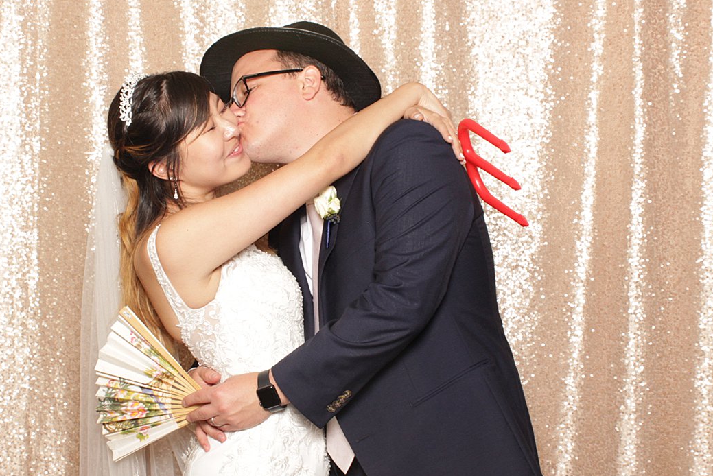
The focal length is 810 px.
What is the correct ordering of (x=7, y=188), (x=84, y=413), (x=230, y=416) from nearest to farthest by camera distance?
(x=230, y=416)
(x=84, y=413)
(x=7, y=188)

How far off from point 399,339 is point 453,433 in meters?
0.22

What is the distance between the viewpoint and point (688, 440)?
2393 millimetres

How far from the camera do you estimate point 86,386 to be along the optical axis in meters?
1.84

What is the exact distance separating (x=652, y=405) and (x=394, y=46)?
50.7 inches

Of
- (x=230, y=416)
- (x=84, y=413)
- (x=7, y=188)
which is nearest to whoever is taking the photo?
(x=230, y=416)

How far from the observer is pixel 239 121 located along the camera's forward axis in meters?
1.90

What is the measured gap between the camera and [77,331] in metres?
2.30

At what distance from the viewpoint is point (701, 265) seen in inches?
93.9

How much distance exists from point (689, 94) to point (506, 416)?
128 cm

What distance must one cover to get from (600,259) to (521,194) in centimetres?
30

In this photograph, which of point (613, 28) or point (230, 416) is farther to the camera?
point (613, 28)

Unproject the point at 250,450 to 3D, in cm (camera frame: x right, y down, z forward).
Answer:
(-21, 42, 158)

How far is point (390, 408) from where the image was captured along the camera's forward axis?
1602 mm

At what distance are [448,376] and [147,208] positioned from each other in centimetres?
77

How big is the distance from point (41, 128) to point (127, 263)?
72 cm

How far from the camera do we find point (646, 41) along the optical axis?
2.40 metres

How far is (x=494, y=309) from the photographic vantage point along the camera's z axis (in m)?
1.76

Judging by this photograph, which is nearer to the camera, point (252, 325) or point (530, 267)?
point (252, 325)

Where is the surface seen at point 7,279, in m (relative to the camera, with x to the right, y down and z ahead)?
(-1.02, 0.12, 2.29)

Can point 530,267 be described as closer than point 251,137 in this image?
No

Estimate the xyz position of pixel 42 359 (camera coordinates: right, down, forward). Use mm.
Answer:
(-919, 357, 2298)

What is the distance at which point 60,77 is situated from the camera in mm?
2316
